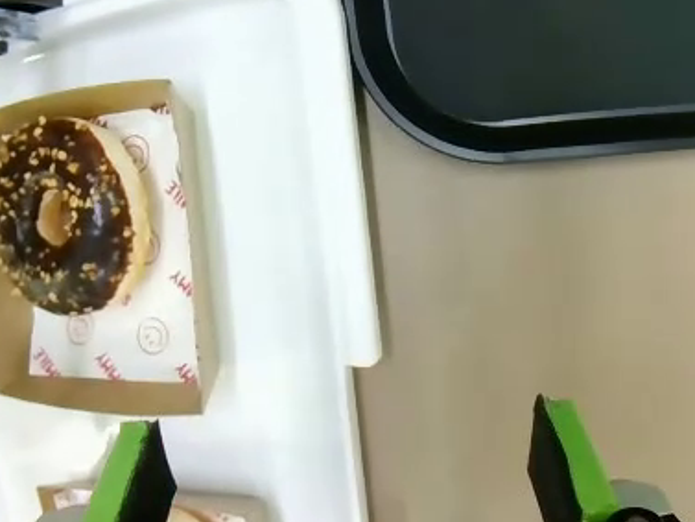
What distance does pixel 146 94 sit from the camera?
27.6cm

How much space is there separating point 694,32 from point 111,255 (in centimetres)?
26.4

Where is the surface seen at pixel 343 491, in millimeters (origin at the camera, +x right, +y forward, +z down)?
(-1, 306, 111)

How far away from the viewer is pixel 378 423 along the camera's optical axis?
0.300m

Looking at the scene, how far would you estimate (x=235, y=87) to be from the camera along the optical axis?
284mm

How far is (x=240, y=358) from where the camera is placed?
307mm

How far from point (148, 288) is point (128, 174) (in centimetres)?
6.1

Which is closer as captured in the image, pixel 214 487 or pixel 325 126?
pixel 325 126

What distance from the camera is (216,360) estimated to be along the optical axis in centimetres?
30.7

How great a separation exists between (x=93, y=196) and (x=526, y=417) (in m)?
0.212

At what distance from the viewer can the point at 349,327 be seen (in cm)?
26.9

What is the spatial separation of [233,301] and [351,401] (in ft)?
0.233

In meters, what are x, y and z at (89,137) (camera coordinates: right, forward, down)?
(-0.113, 0.275, -0.055)

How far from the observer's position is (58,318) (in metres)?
0.331

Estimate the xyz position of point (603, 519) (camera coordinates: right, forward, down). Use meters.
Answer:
(0.042, 0.099, 0.042)

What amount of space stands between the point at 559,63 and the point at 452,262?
0.094 metres

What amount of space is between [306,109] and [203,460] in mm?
182

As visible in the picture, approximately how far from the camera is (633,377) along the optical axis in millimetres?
267

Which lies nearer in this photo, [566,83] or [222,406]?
[566,83]

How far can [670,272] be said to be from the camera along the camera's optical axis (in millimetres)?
256
